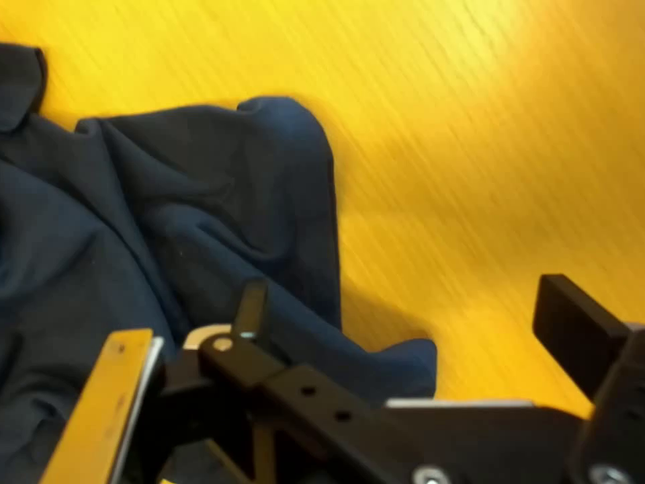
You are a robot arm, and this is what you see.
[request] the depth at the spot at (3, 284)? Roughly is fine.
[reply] approx. 22 centimeters
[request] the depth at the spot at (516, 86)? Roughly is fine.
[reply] approx. 24 centimeters
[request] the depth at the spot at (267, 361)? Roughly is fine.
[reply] approx. 11 centimeters
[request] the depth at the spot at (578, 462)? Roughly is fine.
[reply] approx. 7 centimeters
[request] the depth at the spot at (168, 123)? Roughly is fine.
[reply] approx. 24 centimeters
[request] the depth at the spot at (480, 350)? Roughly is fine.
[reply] approx. 26 centimeters
